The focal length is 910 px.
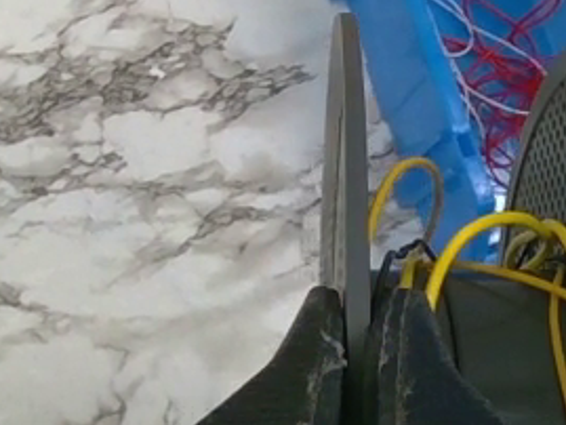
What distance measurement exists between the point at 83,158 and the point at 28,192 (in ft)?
0.11

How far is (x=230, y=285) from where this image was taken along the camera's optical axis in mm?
522

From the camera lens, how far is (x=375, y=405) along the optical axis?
96 mm

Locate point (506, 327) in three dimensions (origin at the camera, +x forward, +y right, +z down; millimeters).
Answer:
(180, 45, 23)

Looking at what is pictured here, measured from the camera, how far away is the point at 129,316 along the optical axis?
50.9 centimetres

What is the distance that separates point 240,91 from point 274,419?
0.47m

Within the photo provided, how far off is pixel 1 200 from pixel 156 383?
0.419 feet

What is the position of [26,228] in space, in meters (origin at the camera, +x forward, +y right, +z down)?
(0.509, -0.134, 0.008)

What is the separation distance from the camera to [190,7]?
551 millimetres

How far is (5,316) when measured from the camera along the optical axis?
498 millimetres

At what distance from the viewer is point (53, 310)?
50.3cm

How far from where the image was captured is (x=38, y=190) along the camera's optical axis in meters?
0.52

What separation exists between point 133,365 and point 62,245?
7.5 cm

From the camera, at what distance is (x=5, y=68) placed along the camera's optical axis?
0.53m

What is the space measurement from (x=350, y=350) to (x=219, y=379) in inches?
15.88

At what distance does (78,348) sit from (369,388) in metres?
0.42

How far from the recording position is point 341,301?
0.434 ft

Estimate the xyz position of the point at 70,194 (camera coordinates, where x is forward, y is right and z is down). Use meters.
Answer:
(0.517, -0.113, -0.010)
